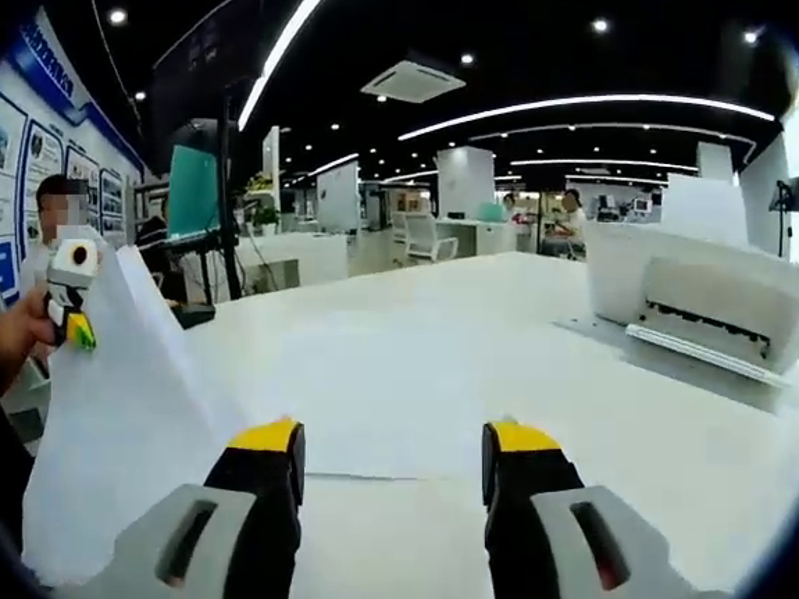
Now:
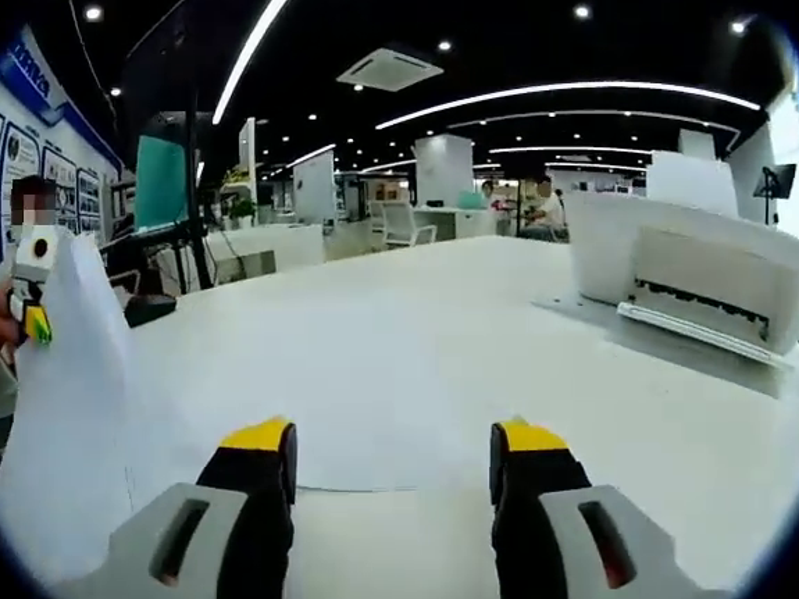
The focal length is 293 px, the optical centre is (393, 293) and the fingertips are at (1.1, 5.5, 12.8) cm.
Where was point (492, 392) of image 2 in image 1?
[504, 402]
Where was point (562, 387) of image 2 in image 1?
[577, 398]
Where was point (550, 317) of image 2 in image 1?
[566, 336]
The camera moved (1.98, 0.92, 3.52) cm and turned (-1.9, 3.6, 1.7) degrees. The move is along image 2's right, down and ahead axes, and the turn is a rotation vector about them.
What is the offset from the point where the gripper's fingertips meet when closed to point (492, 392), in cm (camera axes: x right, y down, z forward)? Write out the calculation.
Same point in image 1: (504, 402)
Lens distortion: too large to triangulate
Estimated depth ≈ 19.0 cm
Right of the camera ≈ 7.0 cm
Down from the camera ≈ 7.0 cm
Offset = (right, down, depth) − fingertips = (7.0, 7.0, 19.0) − (1.1, 5.5, 12.8) = (5.9, 1.5, 6.2) cm
Between the fingers? no
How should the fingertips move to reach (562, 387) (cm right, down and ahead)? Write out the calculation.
Same point in image 1: (577, 398)
Lens distortion: too large to triangulate
Estimated depth ≈ 18.3 cm
Right of the camera ≈ 12.5 cm
Down from the camera ≈ 7.0 cm
Offset = (right, down, depth) − fingertips = (12.5, 7.0, 18.3) − (1.1, 5.5, 12.8) = (11.4, 1.5, 5.5) cm
Between the fingers? no
